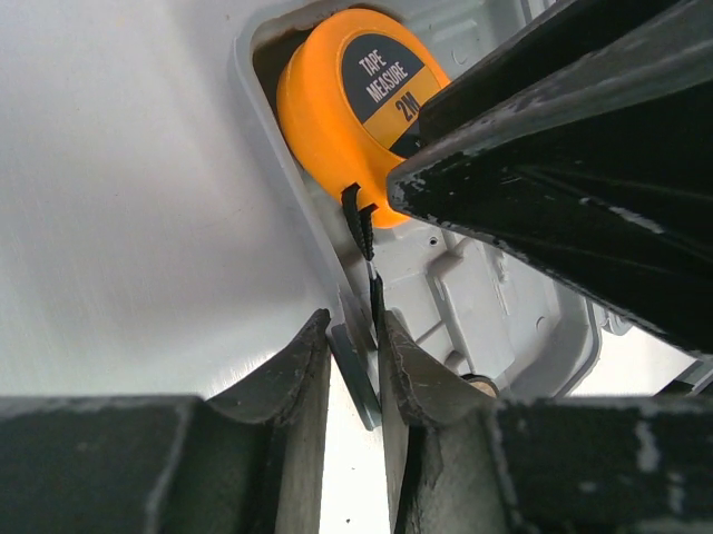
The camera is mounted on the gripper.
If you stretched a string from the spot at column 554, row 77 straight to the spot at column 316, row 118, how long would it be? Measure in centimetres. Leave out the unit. 6.2
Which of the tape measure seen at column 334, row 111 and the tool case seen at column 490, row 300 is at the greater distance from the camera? tool case
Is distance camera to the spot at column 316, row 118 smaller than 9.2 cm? No.
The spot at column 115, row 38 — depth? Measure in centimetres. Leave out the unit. 11.7
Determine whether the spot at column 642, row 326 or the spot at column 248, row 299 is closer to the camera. spot at column 642, row 326
